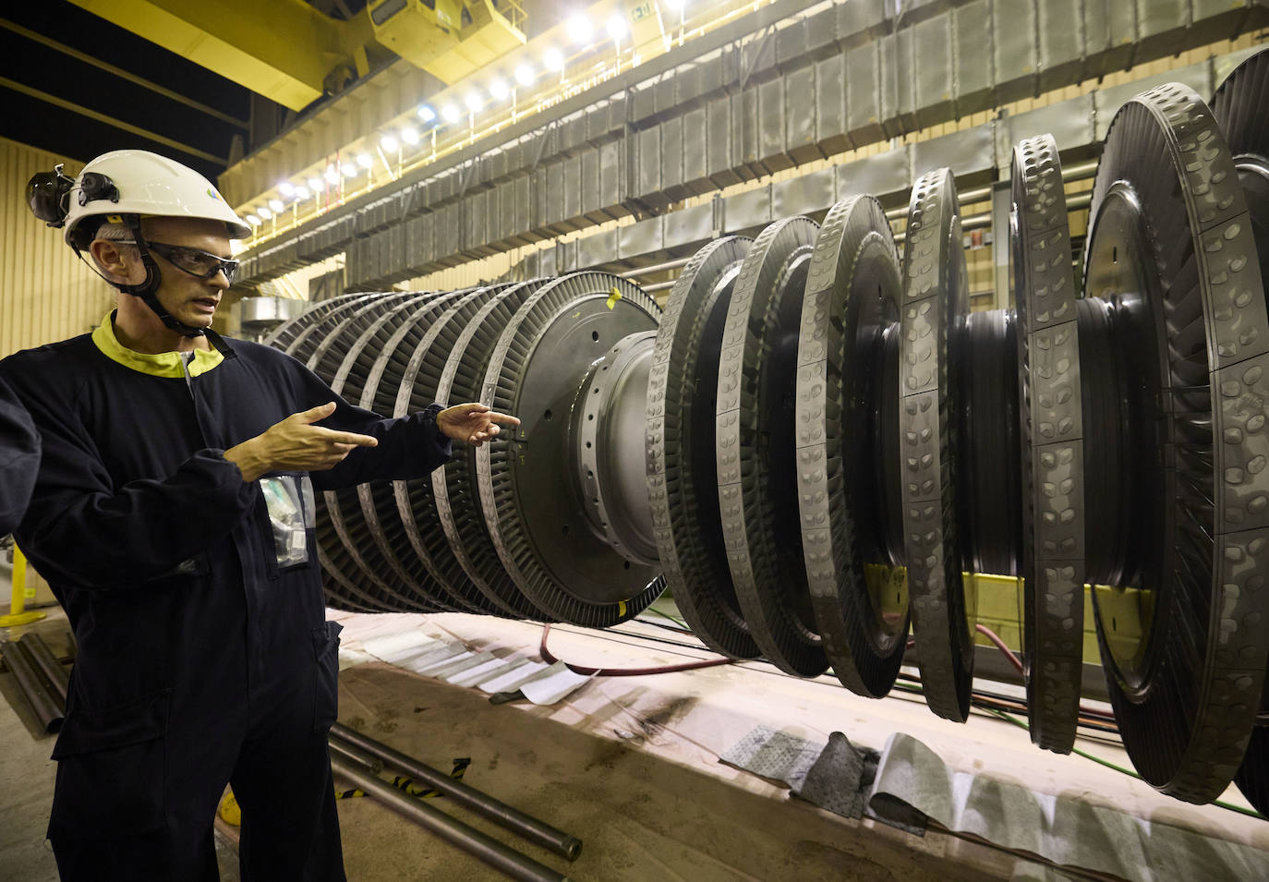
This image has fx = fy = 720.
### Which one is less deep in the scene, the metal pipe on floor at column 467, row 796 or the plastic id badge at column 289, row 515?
plastic id badge

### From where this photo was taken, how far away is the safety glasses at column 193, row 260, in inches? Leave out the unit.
44.6

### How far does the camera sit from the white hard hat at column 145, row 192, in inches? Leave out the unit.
43.5

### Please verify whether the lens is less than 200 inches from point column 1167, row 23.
Yes

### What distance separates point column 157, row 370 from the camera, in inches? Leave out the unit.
43.7

